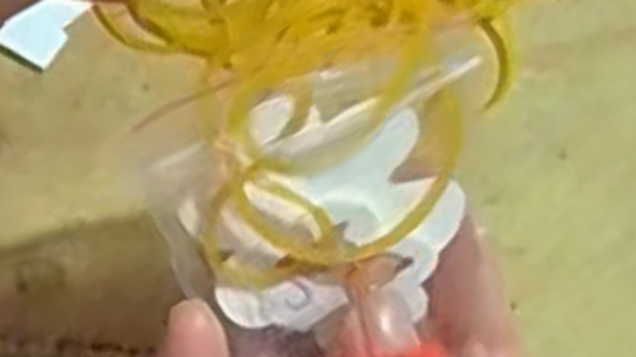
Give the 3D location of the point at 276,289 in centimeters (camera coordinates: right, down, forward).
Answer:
(-0.8, 2.3, 26.0)

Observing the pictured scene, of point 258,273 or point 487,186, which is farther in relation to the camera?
point 487,186

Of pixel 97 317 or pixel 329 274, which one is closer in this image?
pixel 329 274

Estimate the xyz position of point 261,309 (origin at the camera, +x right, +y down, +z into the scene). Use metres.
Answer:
(-0.012, 0.027, 0.261)

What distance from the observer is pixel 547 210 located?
1.060 feet

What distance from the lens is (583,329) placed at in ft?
1.013

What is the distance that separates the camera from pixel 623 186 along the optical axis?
1.061 feet

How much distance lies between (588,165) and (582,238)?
0.067ft

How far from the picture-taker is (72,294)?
31.5 cm

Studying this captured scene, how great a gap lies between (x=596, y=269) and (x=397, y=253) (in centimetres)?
7.8

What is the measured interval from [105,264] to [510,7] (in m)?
0.130

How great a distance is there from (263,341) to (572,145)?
10.5 centimetres

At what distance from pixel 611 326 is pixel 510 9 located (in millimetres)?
94

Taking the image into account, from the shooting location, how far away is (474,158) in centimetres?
32.9

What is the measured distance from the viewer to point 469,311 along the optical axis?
270 mm

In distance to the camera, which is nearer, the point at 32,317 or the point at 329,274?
the point at 329,274

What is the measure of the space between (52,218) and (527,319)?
12.4 centimetres

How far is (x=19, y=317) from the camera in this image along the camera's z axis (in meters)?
0.315

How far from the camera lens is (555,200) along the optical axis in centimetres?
32.4

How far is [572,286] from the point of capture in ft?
1.032

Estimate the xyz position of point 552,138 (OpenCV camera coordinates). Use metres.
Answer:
(0.062, -0.011, 0.330)
